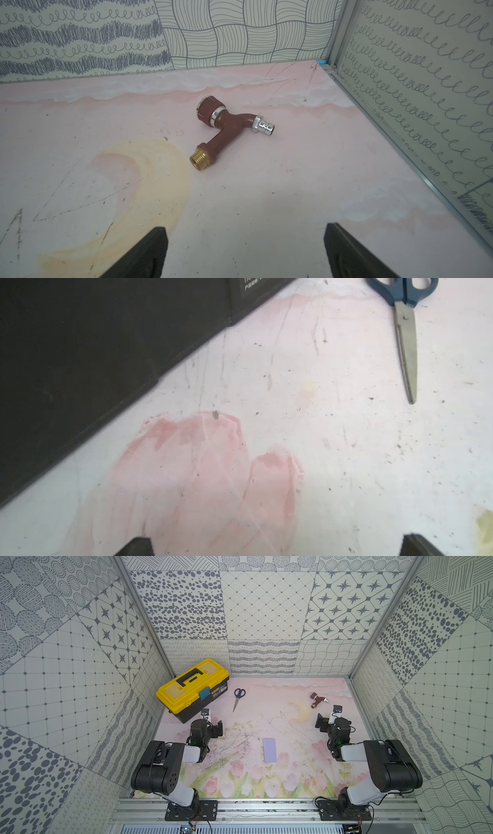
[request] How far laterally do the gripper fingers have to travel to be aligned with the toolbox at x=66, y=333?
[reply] 9.0cm to the left
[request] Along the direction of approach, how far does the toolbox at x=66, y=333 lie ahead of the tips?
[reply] 5.2cm
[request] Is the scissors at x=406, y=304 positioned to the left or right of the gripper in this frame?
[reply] right
